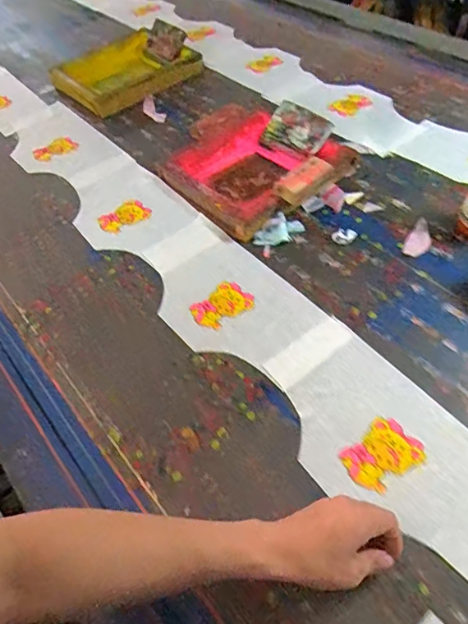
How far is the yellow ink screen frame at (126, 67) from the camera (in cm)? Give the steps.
Endpoints: (68, 97), (187, 46)
Physical size ≈ 31.5 cm
Size in the image = √((187 - 68)² + (97 - 46)²) = 129 px
Focal length ≈ 480 px
Depth = focal length × physical size / size in the image = 480 × 31.5 / 129 = 117.2 cm
